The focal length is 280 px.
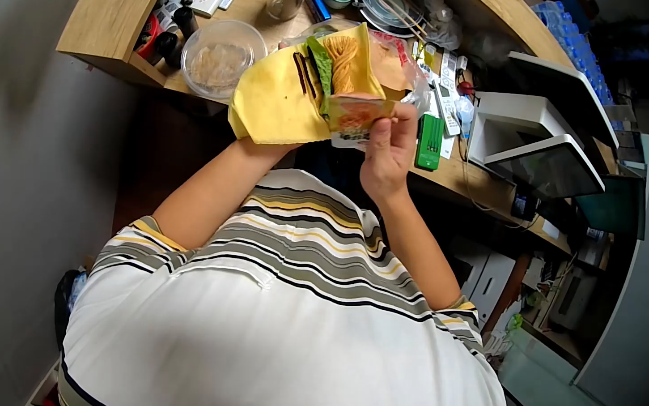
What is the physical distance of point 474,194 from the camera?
2.482 ft

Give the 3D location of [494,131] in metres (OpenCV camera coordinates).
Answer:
(0.496, -0.198, 0.665)

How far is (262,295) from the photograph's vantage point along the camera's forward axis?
0.207 metres

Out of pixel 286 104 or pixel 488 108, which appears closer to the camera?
pixel 286 104

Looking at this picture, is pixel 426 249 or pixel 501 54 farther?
pixel 501 54

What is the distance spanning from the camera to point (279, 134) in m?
0.302

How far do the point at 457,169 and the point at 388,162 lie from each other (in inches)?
21.44

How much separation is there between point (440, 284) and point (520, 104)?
496 mm

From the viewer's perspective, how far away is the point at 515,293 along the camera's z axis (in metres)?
1.304

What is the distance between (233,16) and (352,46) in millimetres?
383

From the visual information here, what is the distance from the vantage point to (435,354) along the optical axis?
196 mm

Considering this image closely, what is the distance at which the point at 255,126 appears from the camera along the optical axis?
0.961ft

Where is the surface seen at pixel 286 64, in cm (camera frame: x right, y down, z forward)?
(-4.1, -16.1, 29.0)

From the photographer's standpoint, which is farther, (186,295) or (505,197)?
(505,197)

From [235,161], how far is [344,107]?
0.158m

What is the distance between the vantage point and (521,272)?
1.286 meters

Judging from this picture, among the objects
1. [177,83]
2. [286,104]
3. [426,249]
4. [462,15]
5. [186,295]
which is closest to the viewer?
[186,295]

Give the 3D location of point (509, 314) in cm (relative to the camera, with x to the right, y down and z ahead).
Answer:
(117.7, 68.6, 133.0)

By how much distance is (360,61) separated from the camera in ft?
1.034

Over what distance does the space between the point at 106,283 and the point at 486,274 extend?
1.771 m

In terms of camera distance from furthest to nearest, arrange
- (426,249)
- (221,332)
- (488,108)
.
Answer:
(488,108) > (426,249) > (221,332)

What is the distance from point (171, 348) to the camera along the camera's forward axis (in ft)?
0.501

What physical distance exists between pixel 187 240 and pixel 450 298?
38.6 centimetres
